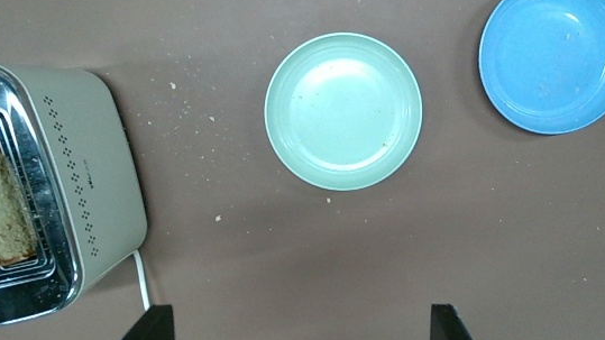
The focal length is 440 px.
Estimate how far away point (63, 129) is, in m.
0.430
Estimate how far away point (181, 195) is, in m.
0.582
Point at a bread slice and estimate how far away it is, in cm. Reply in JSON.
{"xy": [2, 239], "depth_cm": 39.2}
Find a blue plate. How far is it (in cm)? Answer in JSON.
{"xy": [558, 37], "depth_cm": 55.0}
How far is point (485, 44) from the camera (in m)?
0.547
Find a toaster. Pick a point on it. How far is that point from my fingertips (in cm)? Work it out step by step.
Where the fingertips would meet: pixel (304, 314), depth ≈ 16.4 cm
Toaster: pixel (52, 119), depth ≈ 41.9 cm
Forward = object depth - fingertip depth = 41.9 - 16.4 = 25.5 cm
Right of the fingertips ≈ -26.1 cm
Down from the fingertips ≈ -9.2 cm
Total distance = √(forward² + right² + down²) = √(25.5² + (-26.1)² + (-9.2)²) = 37.6 cm
